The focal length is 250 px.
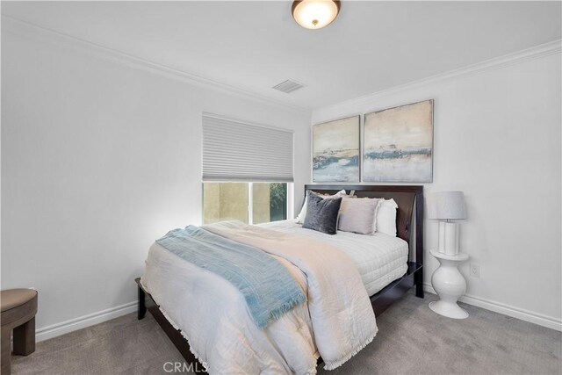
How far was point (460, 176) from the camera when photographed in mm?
2688

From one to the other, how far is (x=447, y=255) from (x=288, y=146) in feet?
8.01

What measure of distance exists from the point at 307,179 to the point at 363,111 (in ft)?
4.39

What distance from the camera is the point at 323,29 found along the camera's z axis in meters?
1.97

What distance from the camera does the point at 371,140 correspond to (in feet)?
11.1

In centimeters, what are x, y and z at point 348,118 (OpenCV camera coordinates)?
(96, -98, 364)

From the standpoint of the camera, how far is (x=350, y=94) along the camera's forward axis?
3.39 metres

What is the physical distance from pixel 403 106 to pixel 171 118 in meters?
2.68

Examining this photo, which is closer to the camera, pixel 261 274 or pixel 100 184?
pixel 261 274

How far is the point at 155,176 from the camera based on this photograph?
2629 millimetres

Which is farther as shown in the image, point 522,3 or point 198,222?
point 198,222

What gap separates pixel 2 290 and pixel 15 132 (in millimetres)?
1182

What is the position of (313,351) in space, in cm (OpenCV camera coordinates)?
(18, 93, 144)

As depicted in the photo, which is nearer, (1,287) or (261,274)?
(261,274)

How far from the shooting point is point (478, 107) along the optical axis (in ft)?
8.48

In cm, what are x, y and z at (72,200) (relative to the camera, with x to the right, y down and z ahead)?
(-178, 11, 217)

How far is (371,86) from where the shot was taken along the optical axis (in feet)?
10.2

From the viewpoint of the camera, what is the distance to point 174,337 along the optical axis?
1.69 m

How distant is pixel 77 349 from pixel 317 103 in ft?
12.3

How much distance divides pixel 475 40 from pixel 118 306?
13.0 ft

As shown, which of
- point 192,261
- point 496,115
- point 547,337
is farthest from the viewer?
point 496,115

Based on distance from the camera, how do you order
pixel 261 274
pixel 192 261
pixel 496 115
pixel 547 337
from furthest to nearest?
1. pixel 496 115
2. pixel 547 337
3. pixel 192 261
4. pixel 261 274

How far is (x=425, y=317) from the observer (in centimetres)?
237
